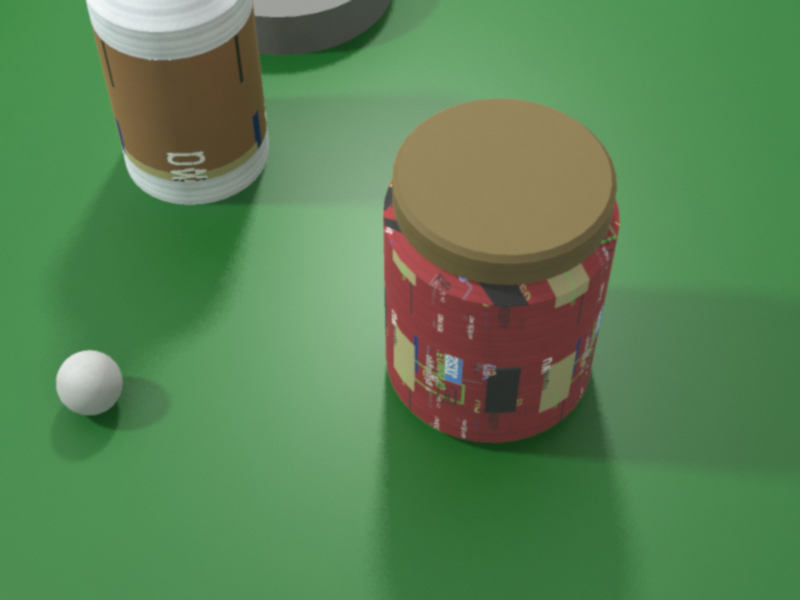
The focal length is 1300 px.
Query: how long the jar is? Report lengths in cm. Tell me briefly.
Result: I'd put the jar at 13.0 centimetres.
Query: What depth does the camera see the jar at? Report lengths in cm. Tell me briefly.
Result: 41.9 centimetres from the camera.
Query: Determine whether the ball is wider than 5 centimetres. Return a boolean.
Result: False
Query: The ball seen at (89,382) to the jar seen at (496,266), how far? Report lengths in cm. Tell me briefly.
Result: Around 17.3 centimetres, point to point.
